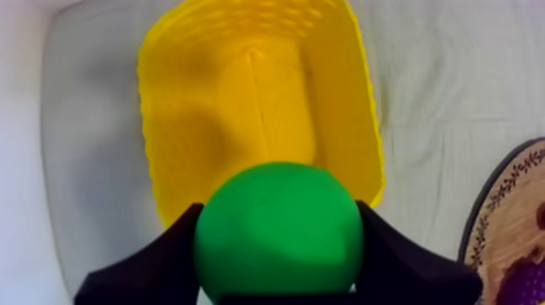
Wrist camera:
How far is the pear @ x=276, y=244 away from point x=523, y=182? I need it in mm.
429 mm
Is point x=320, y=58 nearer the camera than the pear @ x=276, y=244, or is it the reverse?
The pear @ x=276, y=244
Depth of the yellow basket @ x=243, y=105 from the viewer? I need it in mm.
347 mm
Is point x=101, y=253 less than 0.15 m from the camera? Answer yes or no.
No
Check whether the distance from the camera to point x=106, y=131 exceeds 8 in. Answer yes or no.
Yes
